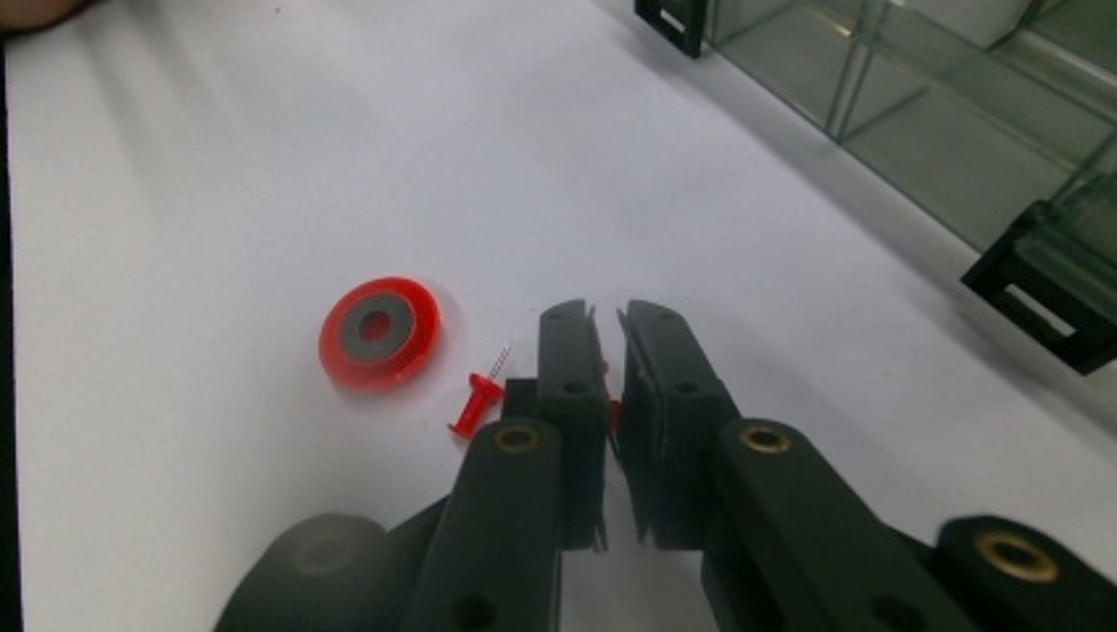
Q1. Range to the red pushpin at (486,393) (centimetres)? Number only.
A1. 12.3

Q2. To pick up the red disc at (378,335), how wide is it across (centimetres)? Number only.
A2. 2.7

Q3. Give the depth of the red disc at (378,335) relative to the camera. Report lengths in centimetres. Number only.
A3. 13.2

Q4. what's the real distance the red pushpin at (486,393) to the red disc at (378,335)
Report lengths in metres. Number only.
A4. 0.030

